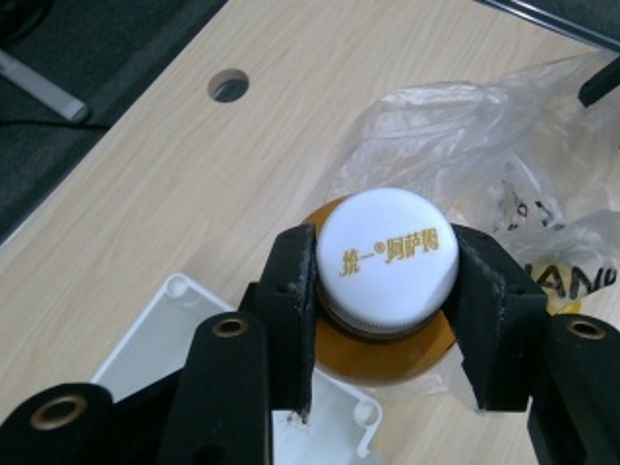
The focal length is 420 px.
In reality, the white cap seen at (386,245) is 0.030 metres wide.
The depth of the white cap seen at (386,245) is 0.092 metres.
